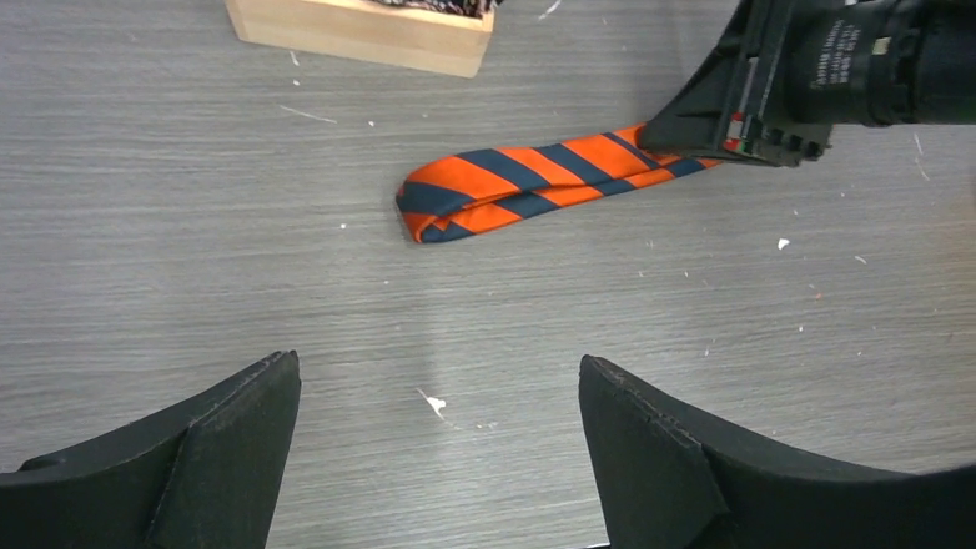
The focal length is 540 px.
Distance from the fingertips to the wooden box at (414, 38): 25.9 cm.
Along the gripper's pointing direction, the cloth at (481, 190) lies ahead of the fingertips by 17.2 cm.
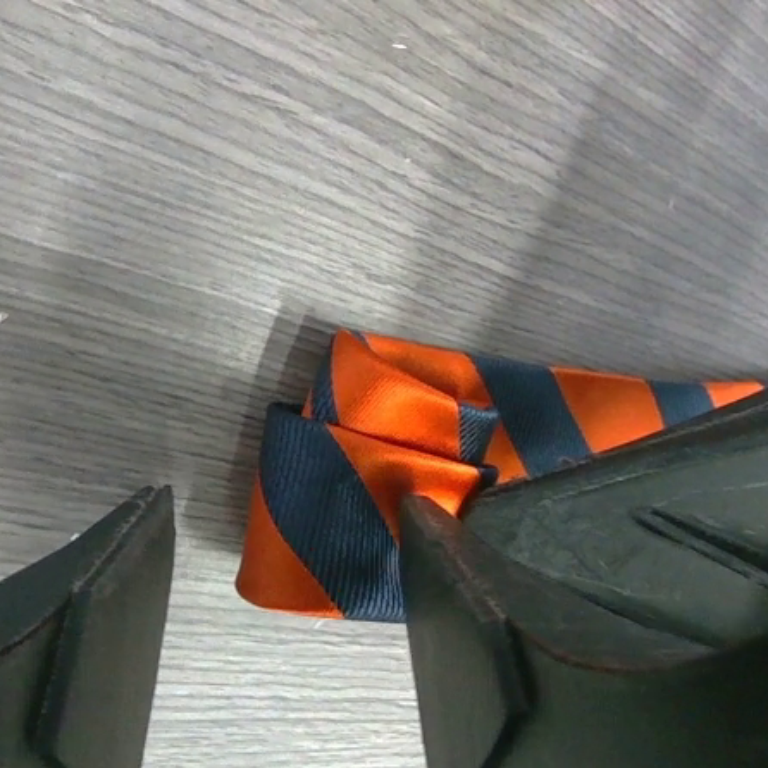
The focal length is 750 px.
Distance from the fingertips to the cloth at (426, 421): 3.4 cm.
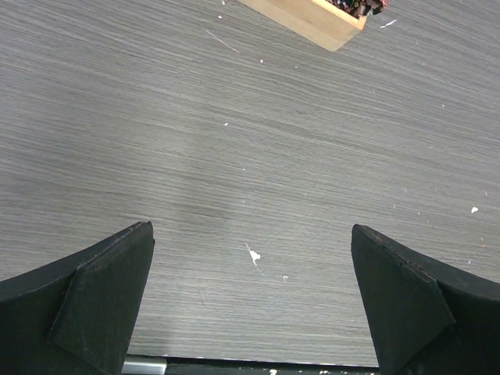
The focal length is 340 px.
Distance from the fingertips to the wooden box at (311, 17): 24.4 cm.
